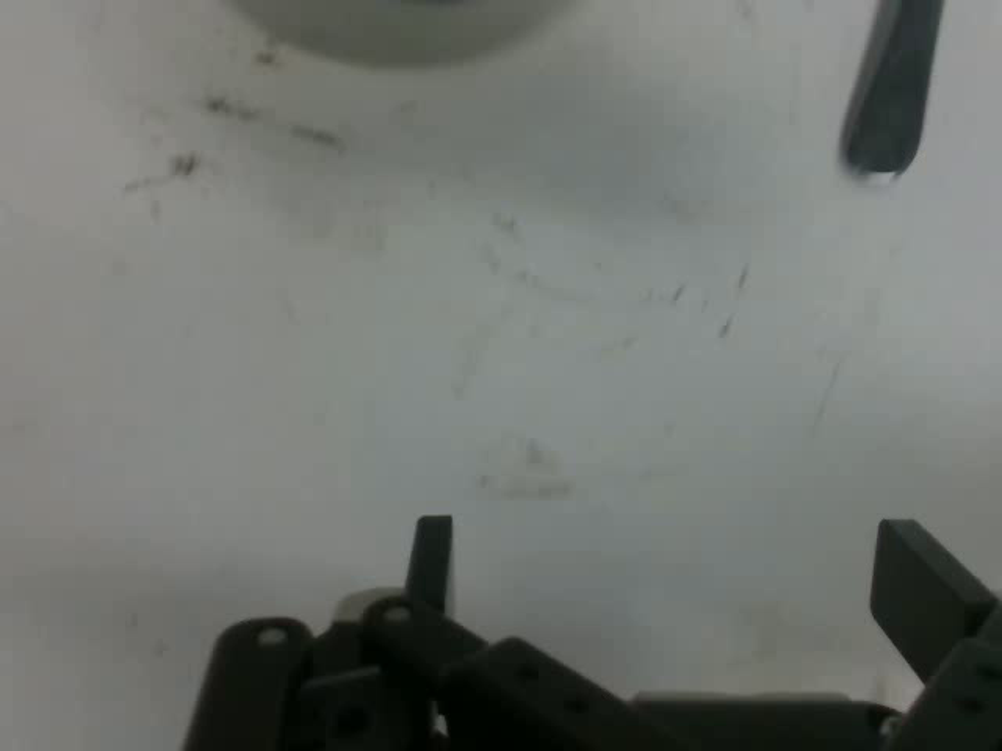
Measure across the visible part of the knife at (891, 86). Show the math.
Physical size ≈ 2.1 cm
Edges: (856, 81), (928, 93)
Apparent size = √((928 − 856)² + (93 − 81)²) = 73 px
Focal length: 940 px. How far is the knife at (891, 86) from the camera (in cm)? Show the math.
Distance from the camera = focal length × physical size ÷ apparent size = 940 × 2.1 ÷ 73 = 27.0 cm
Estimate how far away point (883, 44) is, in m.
0.285
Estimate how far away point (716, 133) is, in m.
0.291
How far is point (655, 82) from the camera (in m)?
0.290
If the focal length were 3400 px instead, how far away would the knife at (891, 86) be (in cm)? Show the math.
Distance from the camera = focal length × physical size ÷ apparent size = 3400 × 2.1 ÷ 73 = 97.8 cm
